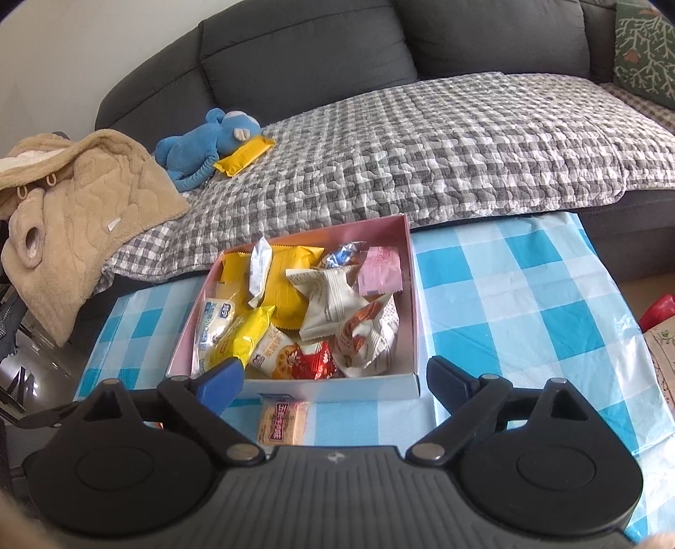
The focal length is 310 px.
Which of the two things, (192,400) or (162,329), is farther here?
(162,329)

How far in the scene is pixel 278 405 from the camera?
0.260m

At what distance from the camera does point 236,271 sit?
1.205 ft

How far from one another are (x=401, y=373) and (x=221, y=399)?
0.162m

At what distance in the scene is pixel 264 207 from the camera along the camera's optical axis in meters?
0.448

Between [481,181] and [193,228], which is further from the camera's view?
[193,228]

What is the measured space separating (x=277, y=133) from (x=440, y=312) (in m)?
0.589

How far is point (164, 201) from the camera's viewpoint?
590mm

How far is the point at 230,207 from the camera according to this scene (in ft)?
1.569

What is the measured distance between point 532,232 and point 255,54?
0.826 meters

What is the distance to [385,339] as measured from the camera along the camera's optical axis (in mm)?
239

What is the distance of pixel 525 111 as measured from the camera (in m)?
0.393

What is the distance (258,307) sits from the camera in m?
0.312

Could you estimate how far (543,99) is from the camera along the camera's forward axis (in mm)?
445

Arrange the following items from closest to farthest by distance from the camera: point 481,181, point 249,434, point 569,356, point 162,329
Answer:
point 569,356
point 249,434
point 481,181
point 162,329

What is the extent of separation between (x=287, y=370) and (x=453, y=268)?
0.205m

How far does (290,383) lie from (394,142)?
1.155 ft

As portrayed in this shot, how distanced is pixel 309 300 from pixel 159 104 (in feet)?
3.098

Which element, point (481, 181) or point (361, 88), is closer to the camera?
point (481, 181)

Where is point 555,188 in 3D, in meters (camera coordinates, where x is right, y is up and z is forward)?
(0.292, 0.130, 0.326)

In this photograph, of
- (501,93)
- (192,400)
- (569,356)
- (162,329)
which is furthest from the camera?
(501,93)

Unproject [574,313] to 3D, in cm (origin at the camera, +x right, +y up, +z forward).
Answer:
(23.5, -2.5, 24.1)

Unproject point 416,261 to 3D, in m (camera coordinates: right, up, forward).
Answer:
(0.095, 0.030, 0.355)
